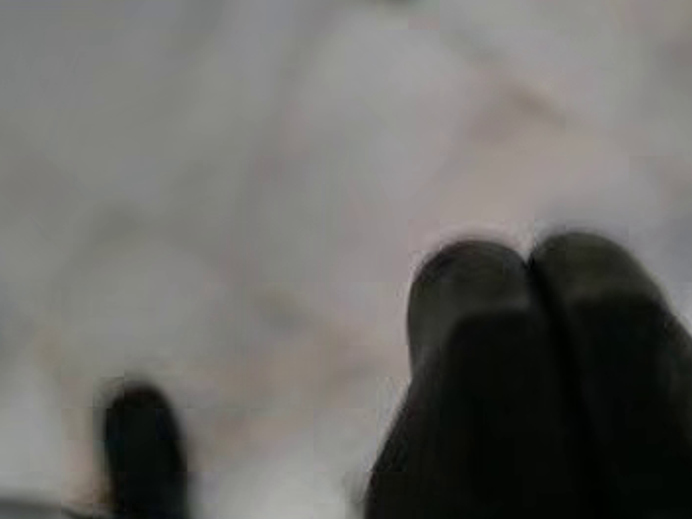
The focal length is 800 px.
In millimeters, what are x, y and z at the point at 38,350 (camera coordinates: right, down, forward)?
(-250, 74, 688)

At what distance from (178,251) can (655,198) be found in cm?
38.2

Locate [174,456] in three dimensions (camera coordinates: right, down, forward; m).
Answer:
(-0.134, 0.155, 0.652)

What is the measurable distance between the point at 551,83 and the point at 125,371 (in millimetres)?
410

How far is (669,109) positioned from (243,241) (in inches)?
13.84

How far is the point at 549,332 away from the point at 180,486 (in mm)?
621

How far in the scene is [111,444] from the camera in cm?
65.5

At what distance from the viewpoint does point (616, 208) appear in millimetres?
597

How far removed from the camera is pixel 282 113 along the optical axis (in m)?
0.66

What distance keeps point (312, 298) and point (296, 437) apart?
0.11 metres

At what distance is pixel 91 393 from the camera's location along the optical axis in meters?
0.67

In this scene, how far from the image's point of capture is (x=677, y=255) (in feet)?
1.92

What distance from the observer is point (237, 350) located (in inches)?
25.54

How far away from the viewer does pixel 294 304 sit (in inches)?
25.27

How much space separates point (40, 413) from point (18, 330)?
7.2 centimetres

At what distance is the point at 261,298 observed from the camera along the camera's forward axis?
647 mm

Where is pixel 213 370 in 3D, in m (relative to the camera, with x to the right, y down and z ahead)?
(-0.103, 0.088, 0.652)

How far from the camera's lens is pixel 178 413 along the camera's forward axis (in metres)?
0.66
